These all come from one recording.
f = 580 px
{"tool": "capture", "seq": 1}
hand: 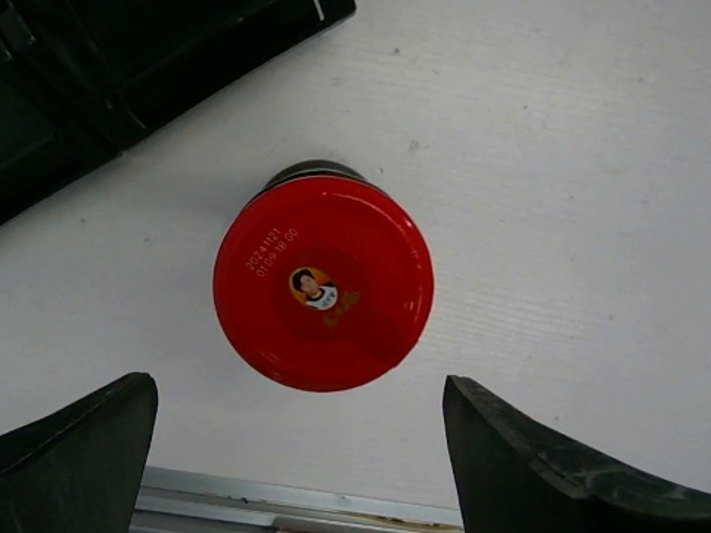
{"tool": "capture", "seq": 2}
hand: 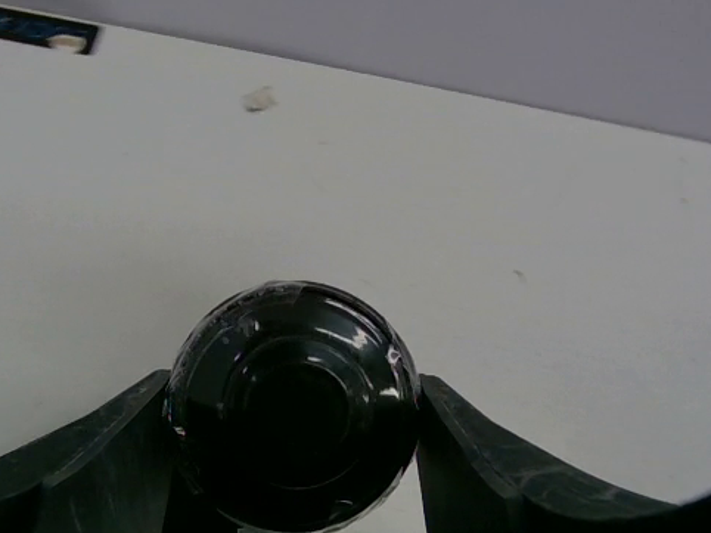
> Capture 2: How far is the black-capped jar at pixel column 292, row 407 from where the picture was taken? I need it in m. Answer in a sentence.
The camera sees the black-capped jar at pixel column 292, row 407 at a depth of 0.125 m.
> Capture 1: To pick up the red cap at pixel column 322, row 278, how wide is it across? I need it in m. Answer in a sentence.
The red cap at pixel column 322, row 278 measures 0.064 m across.
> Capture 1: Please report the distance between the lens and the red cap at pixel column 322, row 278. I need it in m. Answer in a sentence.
Looking through the camera, the red cap at pixel column 322, row 278 is about 0.169 m away.
